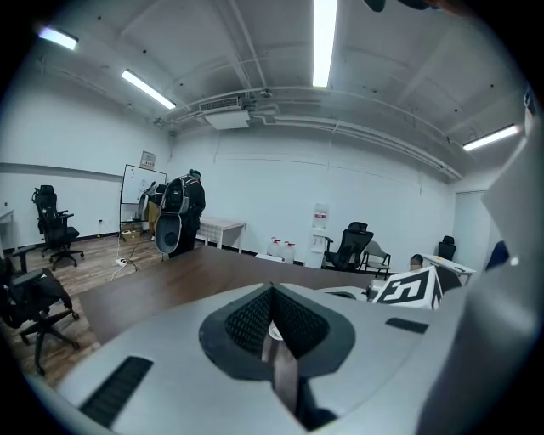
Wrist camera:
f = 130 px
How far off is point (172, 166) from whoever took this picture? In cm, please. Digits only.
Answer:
338.7
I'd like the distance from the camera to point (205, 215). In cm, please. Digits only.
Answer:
323.5
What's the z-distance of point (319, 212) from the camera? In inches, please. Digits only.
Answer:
102.2
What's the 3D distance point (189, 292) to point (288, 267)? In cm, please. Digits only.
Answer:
71.8
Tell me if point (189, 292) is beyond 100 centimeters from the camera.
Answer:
nope
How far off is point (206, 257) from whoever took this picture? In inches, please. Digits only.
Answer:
36.3
